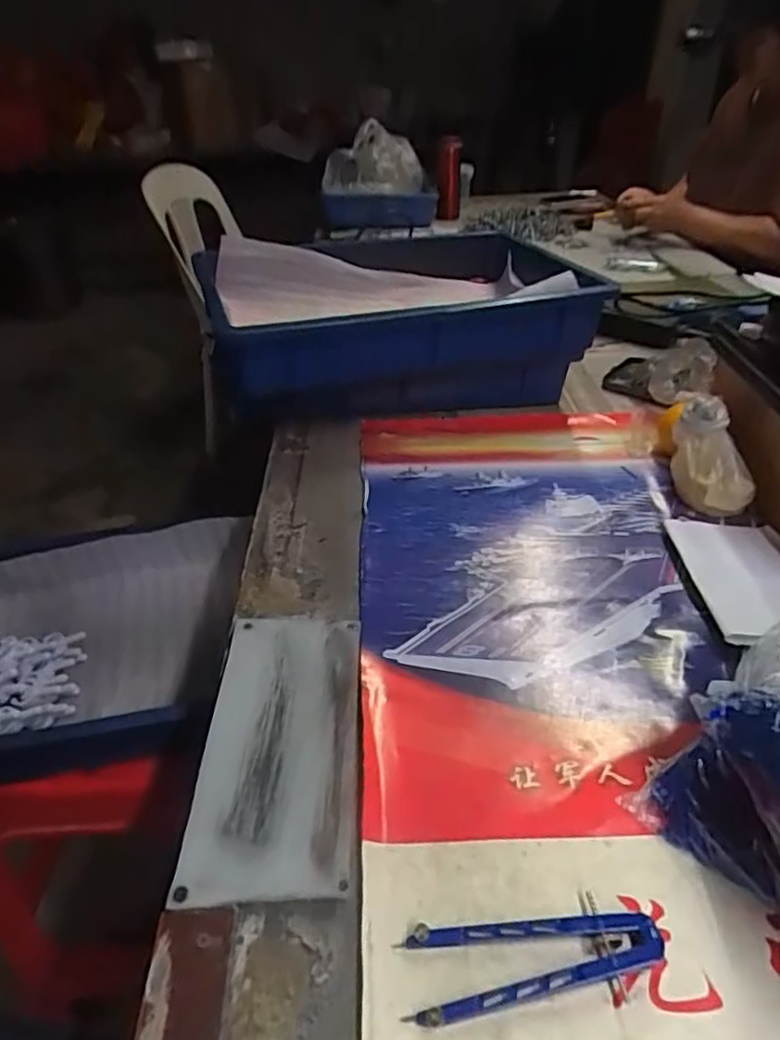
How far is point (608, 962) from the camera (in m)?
0.302
